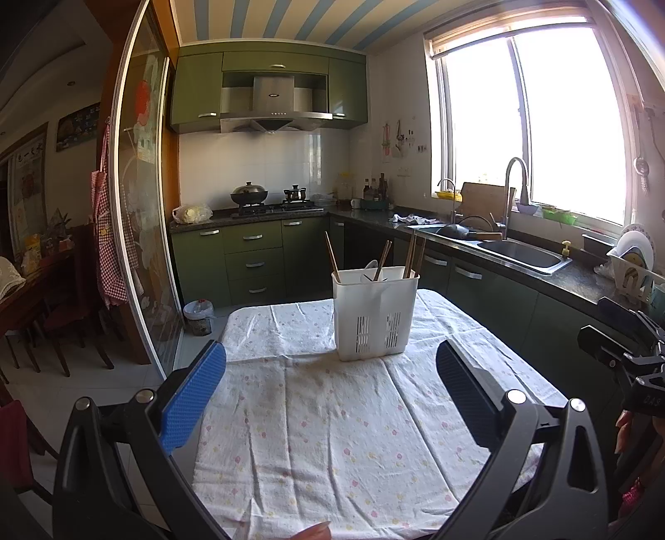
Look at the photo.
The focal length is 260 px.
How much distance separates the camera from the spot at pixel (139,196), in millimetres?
I'd say 1061 millimetres.
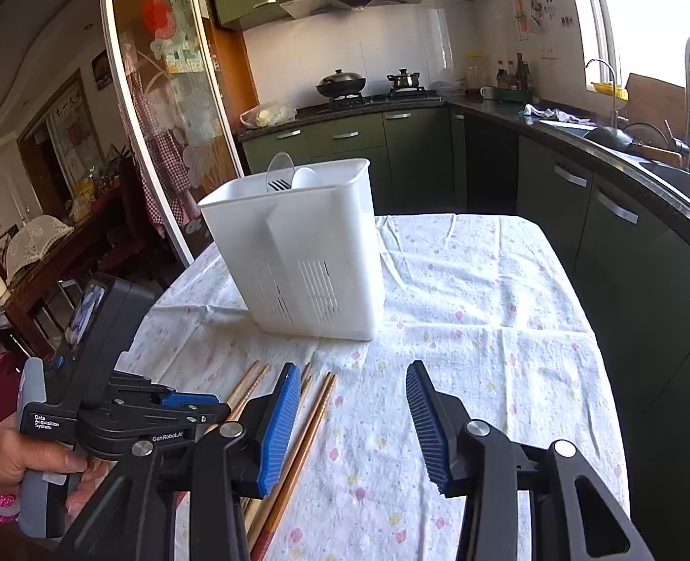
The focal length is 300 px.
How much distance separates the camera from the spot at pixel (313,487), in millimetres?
I'd say 182 millimetres.
